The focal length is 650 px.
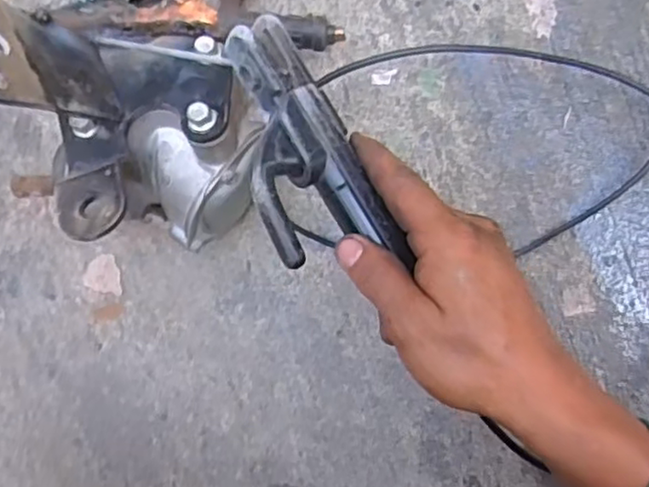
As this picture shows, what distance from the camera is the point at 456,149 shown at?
0.515 metres

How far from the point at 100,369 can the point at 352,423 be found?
0.225 m

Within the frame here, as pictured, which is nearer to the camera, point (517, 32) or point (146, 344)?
point (517, 32)

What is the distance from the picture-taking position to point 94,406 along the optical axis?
0.599m

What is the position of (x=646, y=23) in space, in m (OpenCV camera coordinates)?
(0.252, -0.171, 0.482)

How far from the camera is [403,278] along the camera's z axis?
0.302 metres

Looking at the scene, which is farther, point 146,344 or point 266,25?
point 146,344

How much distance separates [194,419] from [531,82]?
394 mm

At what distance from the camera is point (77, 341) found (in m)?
0.604

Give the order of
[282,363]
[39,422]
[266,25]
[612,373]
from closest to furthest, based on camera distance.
[266,25] < [612,373] < [282,363] < [39,422]

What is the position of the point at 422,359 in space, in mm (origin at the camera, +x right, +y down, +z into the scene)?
(45, 53, 288)

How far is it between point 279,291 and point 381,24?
0.764ft

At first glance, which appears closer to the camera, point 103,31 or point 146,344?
point 103,31

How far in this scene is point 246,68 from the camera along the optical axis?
1.106 feet

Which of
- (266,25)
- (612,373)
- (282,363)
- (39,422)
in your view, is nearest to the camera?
(266,25)

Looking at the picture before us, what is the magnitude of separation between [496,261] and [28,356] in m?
0.477

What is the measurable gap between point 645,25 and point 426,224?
31.9 centimetres

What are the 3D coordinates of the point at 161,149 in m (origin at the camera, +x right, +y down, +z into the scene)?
(-0.108, -0.064, 0.486)

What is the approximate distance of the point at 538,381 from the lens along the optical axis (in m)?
0.281

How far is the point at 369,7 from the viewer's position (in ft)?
1.776

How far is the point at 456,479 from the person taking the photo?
20.00 inches

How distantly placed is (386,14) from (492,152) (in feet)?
0.467

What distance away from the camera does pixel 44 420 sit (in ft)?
2.005
